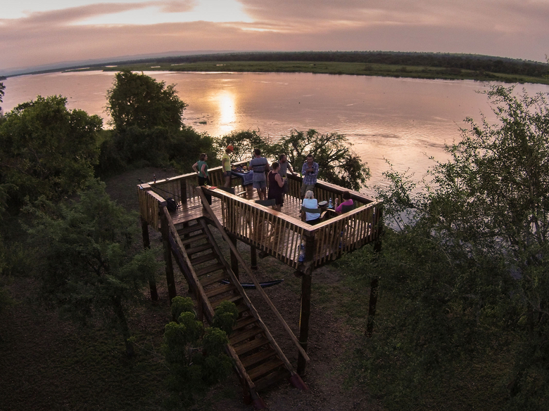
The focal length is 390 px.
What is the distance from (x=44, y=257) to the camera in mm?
10571

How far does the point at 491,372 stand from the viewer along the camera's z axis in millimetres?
11653

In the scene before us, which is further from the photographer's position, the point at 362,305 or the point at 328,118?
the point at 328,118

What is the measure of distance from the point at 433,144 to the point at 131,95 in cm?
3108

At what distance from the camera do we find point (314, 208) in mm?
10941

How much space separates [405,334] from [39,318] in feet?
40.7

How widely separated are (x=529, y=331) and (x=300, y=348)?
566cm

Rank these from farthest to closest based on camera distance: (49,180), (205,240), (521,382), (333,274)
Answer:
(49,180) → (333,274) → (205,240) → (521,382)

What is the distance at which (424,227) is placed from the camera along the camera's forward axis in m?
9.02

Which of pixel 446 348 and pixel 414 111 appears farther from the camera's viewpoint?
pixel 414 111

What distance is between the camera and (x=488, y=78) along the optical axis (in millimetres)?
77021

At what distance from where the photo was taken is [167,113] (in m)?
42.2

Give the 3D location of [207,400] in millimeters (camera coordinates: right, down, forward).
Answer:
(-1773, 5226, 10583)

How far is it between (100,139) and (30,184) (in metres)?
11.4

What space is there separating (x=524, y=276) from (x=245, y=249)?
14282 mm

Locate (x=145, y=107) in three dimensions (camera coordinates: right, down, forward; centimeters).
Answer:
(-1330, -1009, 4098)

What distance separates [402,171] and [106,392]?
26.7 meters

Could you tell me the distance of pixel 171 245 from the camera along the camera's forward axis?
12.8 metres

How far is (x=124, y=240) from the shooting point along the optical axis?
11727mm

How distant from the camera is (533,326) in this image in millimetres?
8195

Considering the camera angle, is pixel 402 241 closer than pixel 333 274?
Yes

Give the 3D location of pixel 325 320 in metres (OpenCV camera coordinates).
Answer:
(1.87, 4.22, 14.39)

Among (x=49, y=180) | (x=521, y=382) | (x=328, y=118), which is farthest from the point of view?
(x=328, y=118)
